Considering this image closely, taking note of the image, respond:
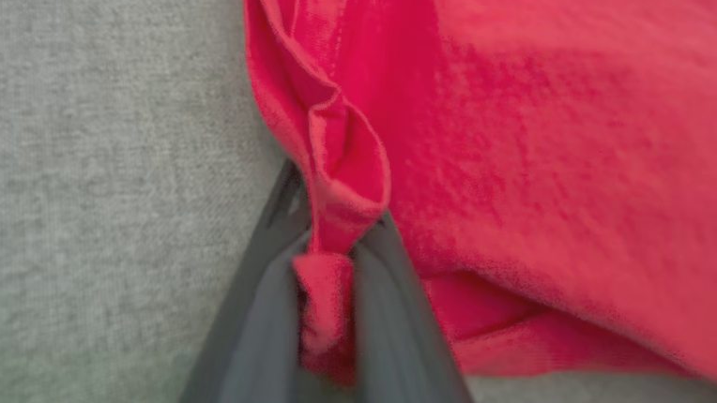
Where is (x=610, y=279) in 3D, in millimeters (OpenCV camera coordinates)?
(47, 14, 93)

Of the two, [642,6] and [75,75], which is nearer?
[75,75]

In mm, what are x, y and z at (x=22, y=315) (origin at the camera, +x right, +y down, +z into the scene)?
(-51, 18, 67)

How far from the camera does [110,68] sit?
8.3cm

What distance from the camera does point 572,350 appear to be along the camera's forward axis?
3.78 inches

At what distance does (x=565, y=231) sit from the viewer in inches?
3.69

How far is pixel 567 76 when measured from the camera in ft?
0.328

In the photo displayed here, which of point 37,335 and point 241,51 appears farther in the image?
point 241,51

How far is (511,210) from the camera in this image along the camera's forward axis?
0.092 m

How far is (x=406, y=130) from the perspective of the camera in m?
0.094

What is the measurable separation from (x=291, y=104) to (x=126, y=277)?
0.137 feet

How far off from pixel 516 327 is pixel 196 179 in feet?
0.215

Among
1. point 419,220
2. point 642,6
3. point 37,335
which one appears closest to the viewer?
point 37,335

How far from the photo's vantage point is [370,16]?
0.102 metres

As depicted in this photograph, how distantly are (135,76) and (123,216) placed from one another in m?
0.029

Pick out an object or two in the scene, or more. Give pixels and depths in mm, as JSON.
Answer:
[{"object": "shorts", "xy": [602, 91], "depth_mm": 102}]

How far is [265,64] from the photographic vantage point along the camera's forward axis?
87 millimetres

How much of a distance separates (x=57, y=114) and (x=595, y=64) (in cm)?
11.1
